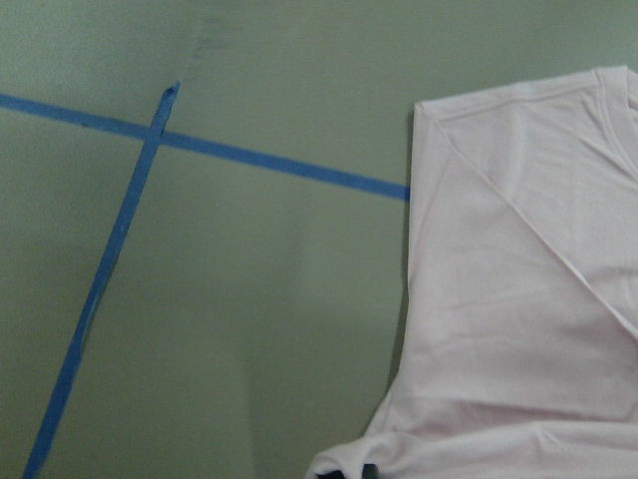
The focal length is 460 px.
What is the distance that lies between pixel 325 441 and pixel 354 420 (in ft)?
0.063

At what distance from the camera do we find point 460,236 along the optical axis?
0.287 m

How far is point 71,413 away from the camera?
0.842 ft

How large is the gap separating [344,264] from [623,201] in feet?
0.608

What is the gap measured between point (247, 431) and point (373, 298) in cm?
10.3

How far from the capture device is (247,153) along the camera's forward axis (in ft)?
1.000

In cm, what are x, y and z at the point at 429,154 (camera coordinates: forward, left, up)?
(30.4, -7.2, 5.8)

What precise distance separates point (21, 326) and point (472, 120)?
310mm

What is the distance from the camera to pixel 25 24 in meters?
0.333

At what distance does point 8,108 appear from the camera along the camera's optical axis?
313mm

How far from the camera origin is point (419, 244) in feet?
0.937

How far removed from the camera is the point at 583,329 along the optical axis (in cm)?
26.8

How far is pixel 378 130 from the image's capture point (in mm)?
311

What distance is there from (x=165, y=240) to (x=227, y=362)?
0.085 meters

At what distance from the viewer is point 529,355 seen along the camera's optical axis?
26.6cm

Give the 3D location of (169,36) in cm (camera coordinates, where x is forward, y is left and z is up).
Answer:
(33.2, 10.7, 14.7)

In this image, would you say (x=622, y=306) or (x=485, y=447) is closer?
(x=485, y=447)

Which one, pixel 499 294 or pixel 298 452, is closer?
pixel 298 452

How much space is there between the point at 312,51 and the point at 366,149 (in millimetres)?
85

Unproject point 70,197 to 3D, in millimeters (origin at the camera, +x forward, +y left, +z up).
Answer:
(295, 159, 29)

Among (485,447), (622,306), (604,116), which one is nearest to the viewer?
(485,447)

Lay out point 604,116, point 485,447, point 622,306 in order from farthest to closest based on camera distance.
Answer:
point 604,116 > point 622,306 > point 485,447

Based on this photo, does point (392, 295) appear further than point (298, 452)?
Yes
